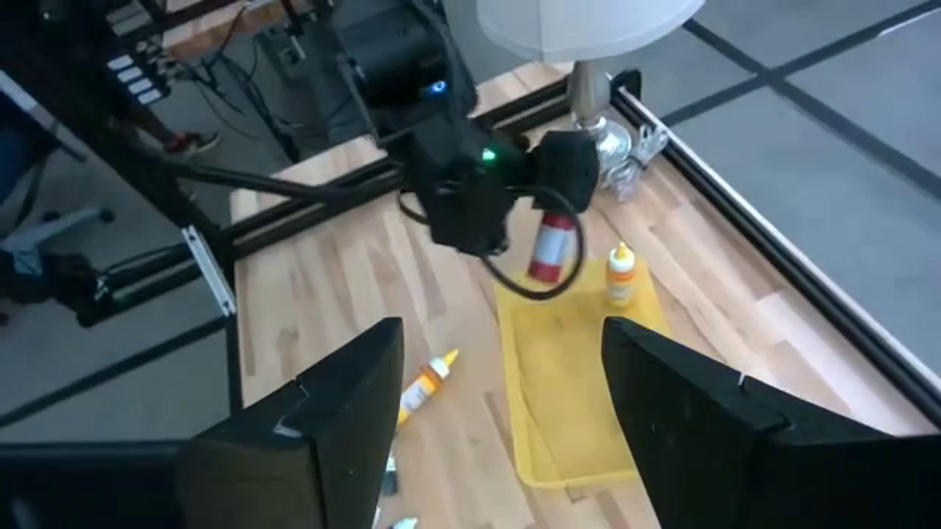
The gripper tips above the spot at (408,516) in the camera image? yes
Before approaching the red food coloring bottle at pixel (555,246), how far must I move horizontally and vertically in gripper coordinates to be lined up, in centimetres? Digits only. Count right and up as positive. (7.4, -9.5)
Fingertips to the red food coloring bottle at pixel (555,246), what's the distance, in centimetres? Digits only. 36.7
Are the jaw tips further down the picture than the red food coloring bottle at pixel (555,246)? yes
